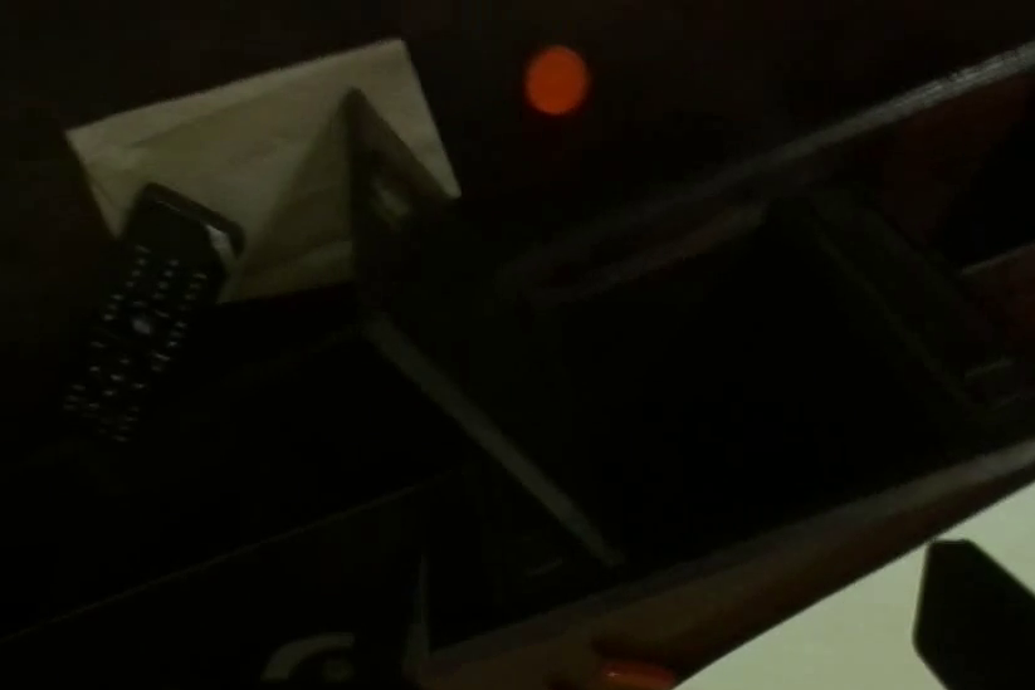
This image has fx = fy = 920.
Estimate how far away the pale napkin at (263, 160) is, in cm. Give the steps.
Actual size ~ 11.4 cm
Opposite edges: (241, 81), (299, 289)
Apparent size = sqrt((299 - 241)**2 + (289 - 81)**2) = 216 px
Depth = focal length * actual size / apparent size = 920 * 11.4 / 216 = 48.6 cm
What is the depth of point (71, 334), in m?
0.530
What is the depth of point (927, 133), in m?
0.505
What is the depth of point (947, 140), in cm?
50.9
